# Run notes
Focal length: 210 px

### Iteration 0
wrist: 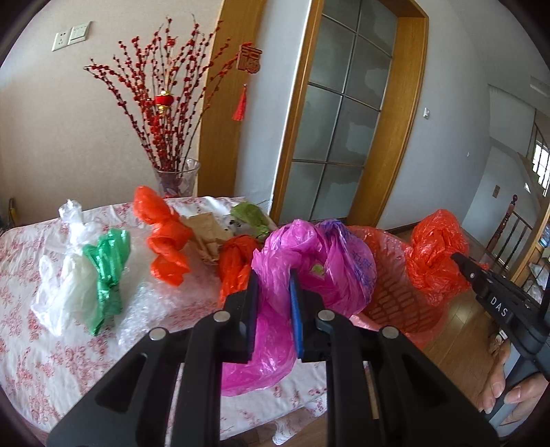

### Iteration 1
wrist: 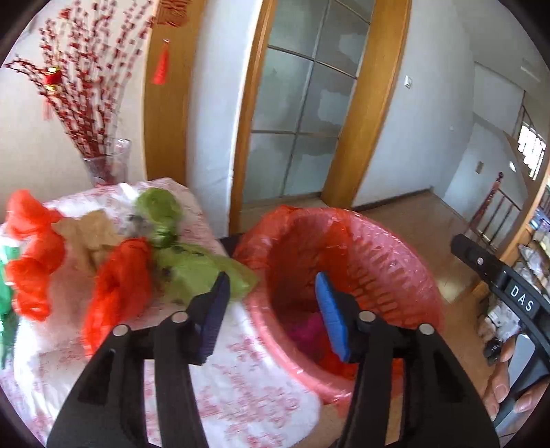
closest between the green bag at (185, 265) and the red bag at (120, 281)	The red bag.
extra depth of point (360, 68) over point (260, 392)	98.7 centimetres.
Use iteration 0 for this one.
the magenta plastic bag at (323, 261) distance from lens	13.0 centimetres.
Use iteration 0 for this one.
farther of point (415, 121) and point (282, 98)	Point (415, 121).
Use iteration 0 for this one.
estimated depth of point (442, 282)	15.4 centimetres.
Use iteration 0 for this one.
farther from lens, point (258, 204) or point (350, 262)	Point (258, 204).
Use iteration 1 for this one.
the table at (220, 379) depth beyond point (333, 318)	5.0 centimetres.
